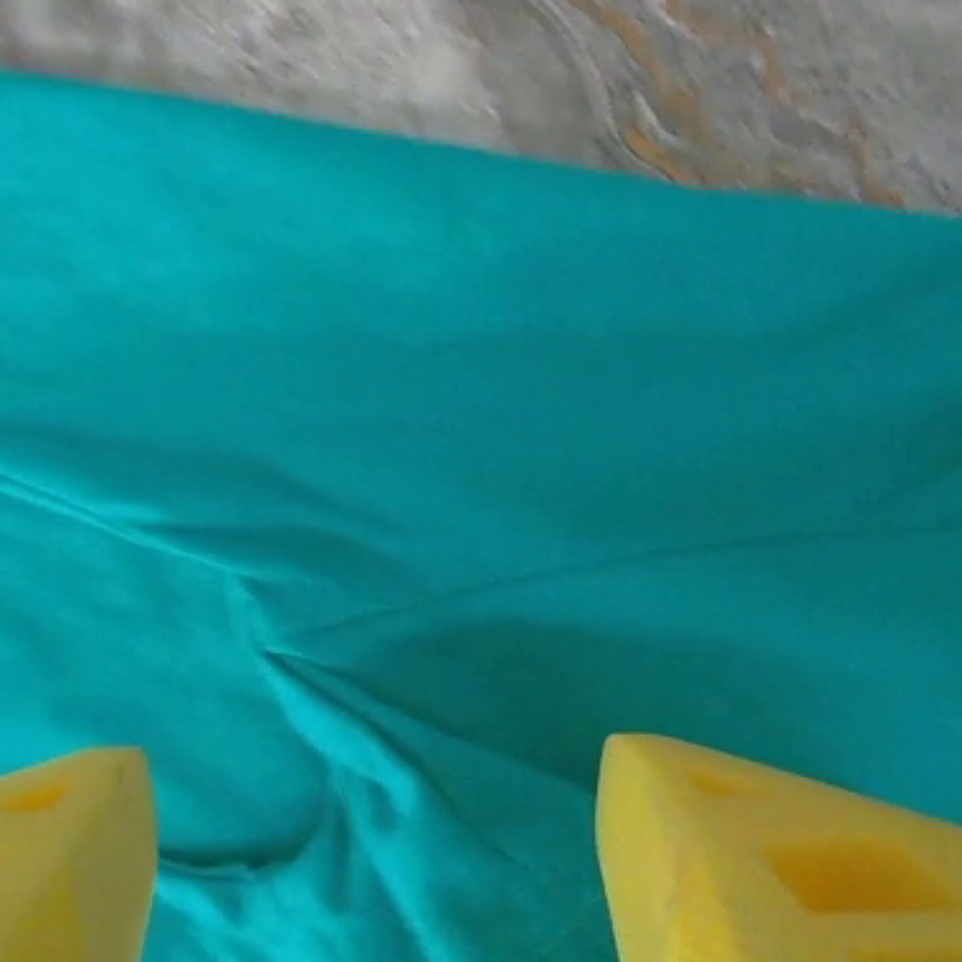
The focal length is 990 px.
Along the gripper's pointing direction, the cloth seen at (312, 363) lies ahead of the fingertips by 8.9 centimeters.
Lining the jaws up with the cloth seen at (312, 363) requires a translation of 1.0 centimeters to the left and 0.7 centimeters up.
